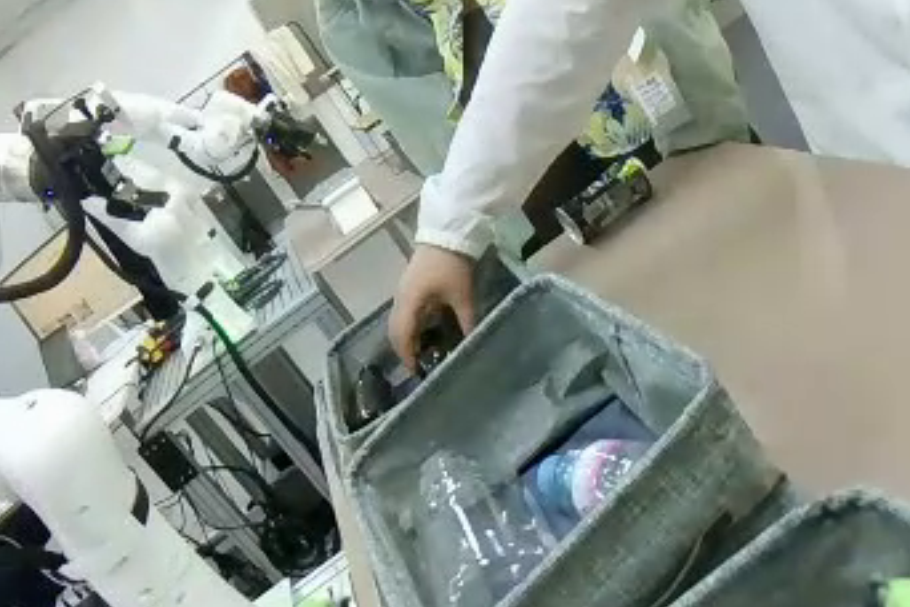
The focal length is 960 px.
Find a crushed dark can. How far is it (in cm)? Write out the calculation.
Location: (623, 187)
Opposite edges: (565, 233), (644, 174)
Span in pixels = √((644 − 565)² + (233 − 174)²) = 99 px
Real span ≈ 11.5 cm
Distance = focal length × real span ÷ span in pixels = 960 × 11.5 ÷ 99 = 111.5 cm
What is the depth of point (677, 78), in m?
1.146
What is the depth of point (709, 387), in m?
0.479
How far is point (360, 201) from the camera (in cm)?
237.0
